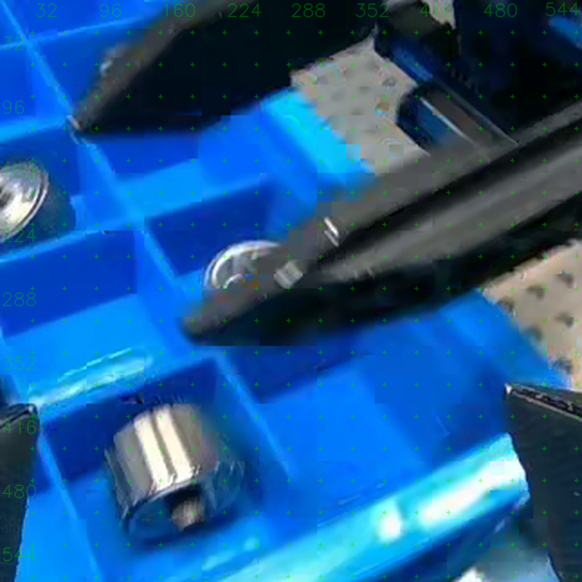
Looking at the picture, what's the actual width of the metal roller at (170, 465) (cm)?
3.7 centimetres
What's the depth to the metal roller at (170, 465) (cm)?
19.7 centimetres
